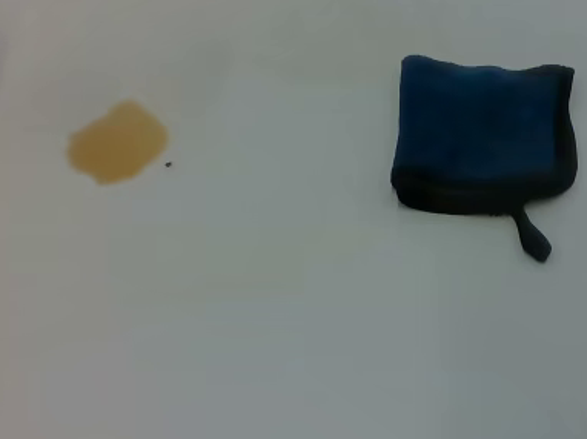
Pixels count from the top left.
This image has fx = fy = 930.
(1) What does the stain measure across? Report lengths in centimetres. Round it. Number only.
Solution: 6
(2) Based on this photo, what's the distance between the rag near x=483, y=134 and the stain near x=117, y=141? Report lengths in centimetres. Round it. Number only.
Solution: 23
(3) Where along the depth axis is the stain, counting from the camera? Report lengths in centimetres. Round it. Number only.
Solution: 60
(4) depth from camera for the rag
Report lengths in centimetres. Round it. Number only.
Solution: 58
